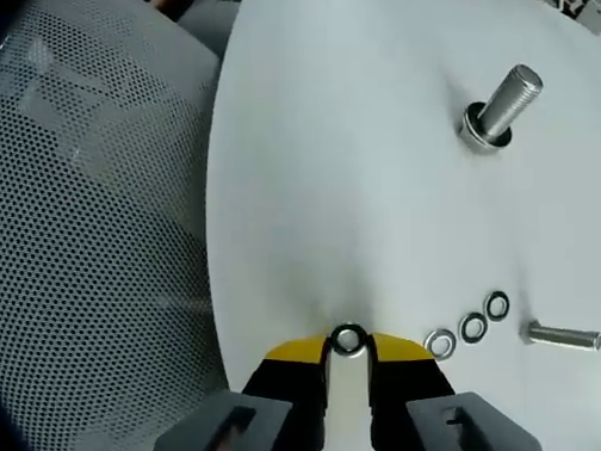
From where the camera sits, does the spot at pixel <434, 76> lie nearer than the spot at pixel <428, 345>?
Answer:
no
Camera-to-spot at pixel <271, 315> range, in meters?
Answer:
0.130 m
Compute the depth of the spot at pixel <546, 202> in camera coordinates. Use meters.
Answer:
0.113 m
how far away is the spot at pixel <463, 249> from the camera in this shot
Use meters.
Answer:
0.120 m
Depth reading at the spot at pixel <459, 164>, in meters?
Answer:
0.130 m
